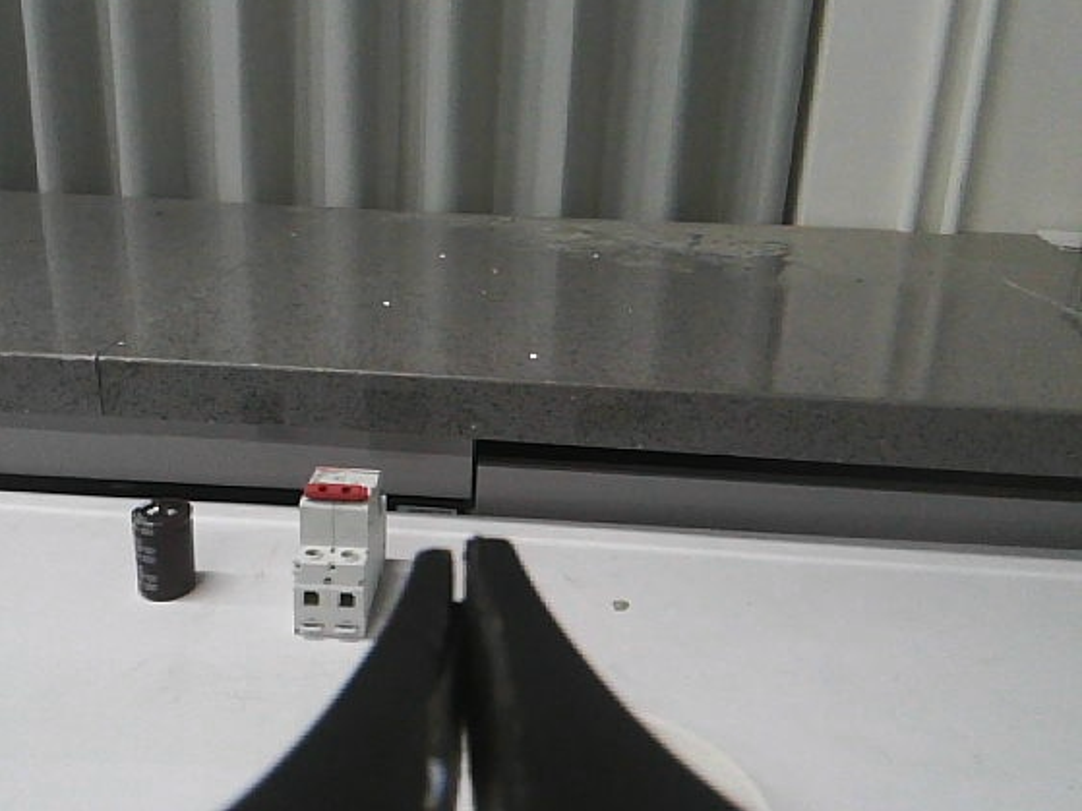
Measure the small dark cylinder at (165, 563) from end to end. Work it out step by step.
Physical size ≈ 5.1 cm
Opposite edges: (160, 499), (169, 598)
Size in pixels = sqrt((169 - 160)^2 + (598 - 499)^2) = 99 px
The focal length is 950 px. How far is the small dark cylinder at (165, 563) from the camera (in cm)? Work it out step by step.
Depth = focal length * physical size / size in pixels = 950 * 5.1 / 99 = 48.9 cm
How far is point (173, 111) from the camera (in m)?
1.093
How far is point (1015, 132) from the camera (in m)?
1.031
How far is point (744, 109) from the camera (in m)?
1.042
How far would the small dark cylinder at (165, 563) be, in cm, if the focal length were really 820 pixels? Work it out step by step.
Depth = focal length * physical size / size in pixels = 820 * 5.1 / 99 = 42.2 cm
